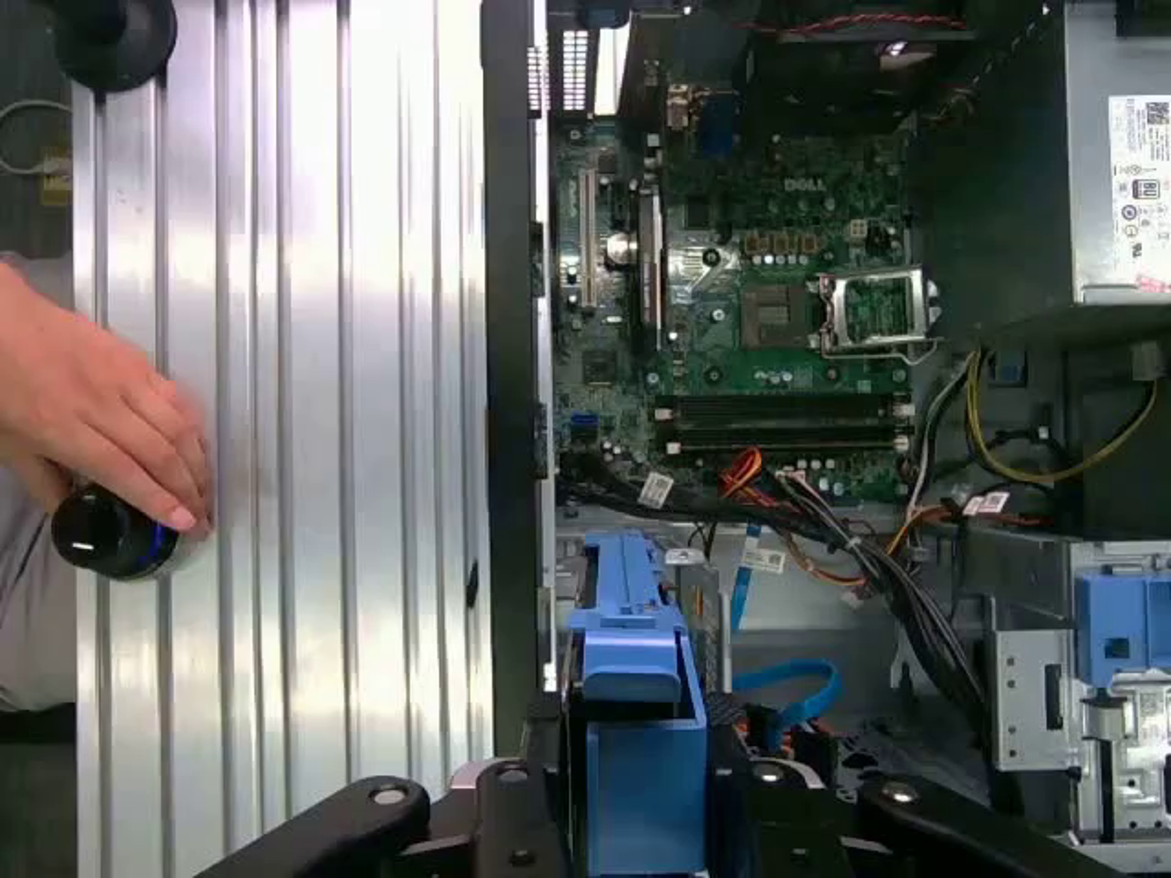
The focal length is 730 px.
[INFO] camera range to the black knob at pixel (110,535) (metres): 0.414
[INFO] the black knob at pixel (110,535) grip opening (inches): 1.8
